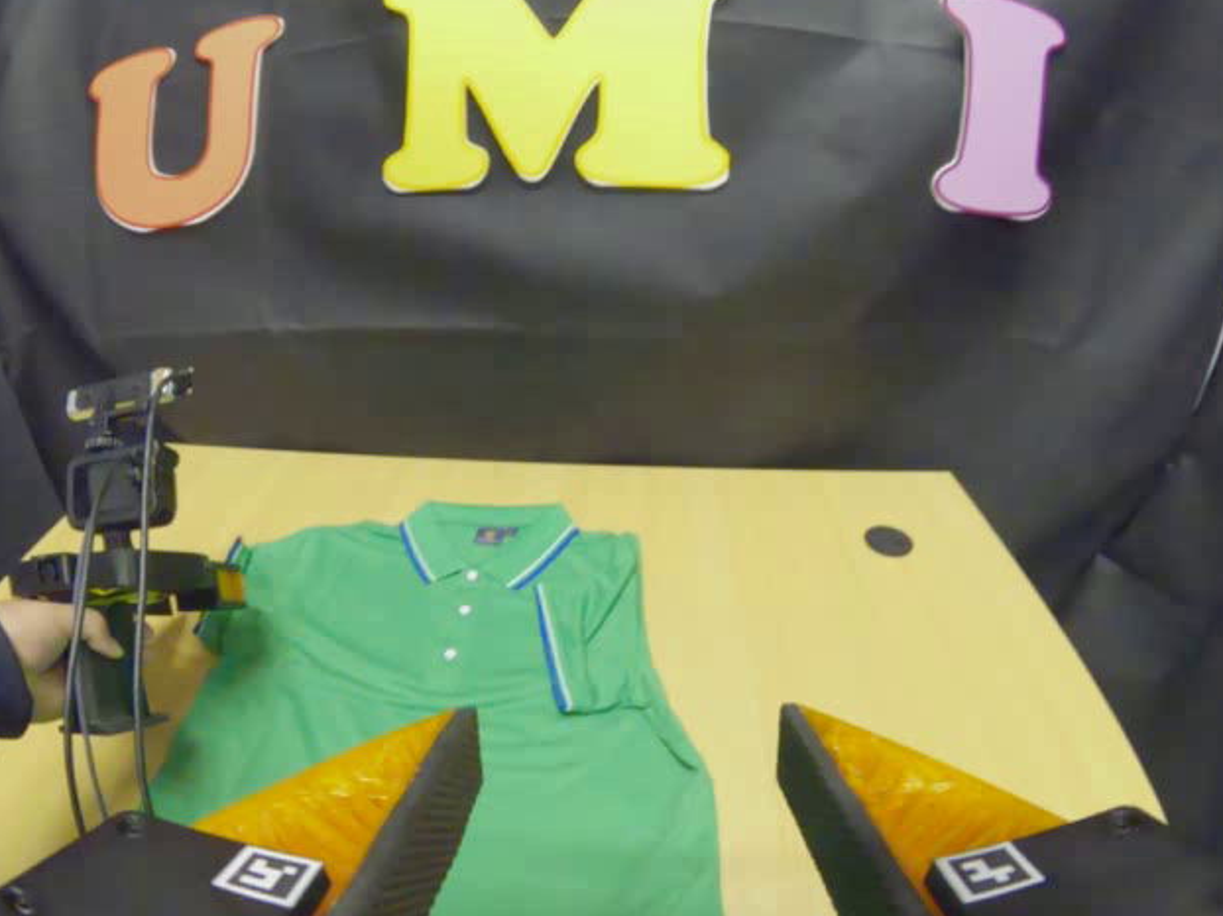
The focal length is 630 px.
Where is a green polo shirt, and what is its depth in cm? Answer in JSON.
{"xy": [466, 606], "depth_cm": 51.9}
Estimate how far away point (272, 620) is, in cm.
46.9
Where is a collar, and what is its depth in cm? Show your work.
Pixel: (527, 533)
Edges: (403, 544), (565, 546)
Size in pixels = √((565 - 403)² + (546 - 544)²) = 162 px
Real size ≈ 16.1 cm
Distance = focal length × real size / size in pixels = 630 × 16.1 / 162 = 62.6 cm
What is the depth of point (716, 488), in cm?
72.1
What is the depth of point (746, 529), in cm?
64.6
